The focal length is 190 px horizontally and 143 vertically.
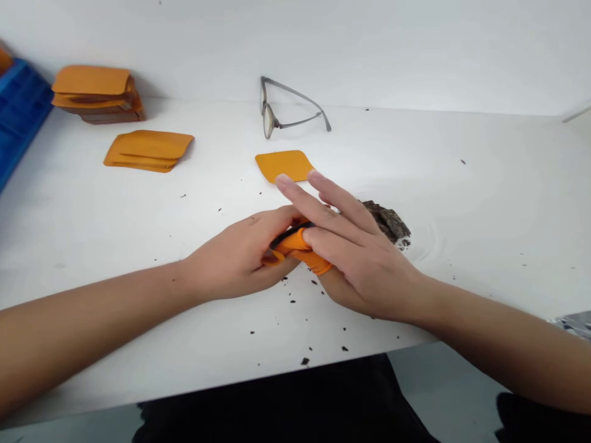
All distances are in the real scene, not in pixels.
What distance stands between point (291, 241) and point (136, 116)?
1.086 feet

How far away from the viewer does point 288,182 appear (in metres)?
0.131

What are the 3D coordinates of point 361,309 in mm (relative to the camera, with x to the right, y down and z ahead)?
(46, 82, 138)

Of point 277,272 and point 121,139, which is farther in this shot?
point 121,139

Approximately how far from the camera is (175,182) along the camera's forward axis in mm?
231

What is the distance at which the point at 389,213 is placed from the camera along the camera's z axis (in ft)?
0.843

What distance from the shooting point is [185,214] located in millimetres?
216

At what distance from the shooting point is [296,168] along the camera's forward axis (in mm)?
279

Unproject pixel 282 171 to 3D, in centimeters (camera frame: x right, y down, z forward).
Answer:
(-1.9, -9.4, 26.9)

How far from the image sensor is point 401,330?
205 mm

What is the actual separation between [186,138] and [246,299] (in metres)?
0.285

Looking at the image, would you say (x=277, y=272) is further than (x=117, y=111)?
No

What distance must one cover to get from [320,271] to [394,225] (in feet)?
0.507

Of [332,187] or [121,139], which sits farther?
[121,139]

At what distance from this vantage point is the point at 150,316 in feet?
0.444

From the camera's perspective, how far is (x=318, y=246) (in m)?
0.125

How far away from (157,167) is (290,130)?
0.219 meters

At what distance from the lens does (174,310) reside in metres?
0.145

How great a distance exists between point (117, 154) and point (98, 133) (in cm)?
6.4

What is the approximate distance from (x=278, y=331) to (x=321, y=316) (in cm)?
4.6

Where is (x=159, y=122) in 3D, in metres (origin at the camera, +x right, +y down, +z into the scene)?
(-0.201, -0.193, 0.266)
